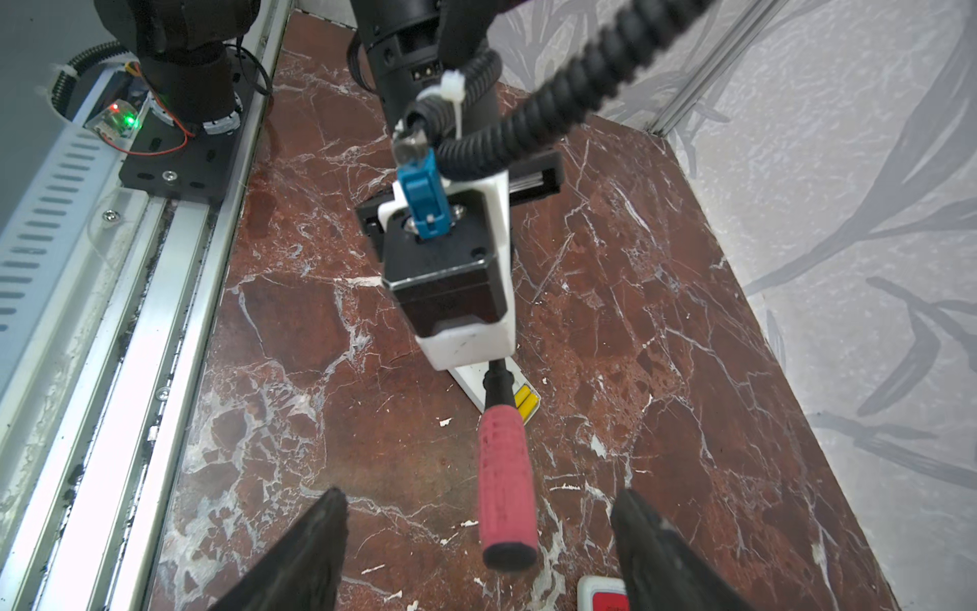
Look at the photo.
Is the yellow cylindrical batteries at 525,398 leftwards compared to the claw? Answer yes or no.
No.
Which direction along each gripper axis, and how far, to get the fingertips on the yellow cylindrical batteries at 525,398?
50 mm right; 129 mm down; 190 mm forward.
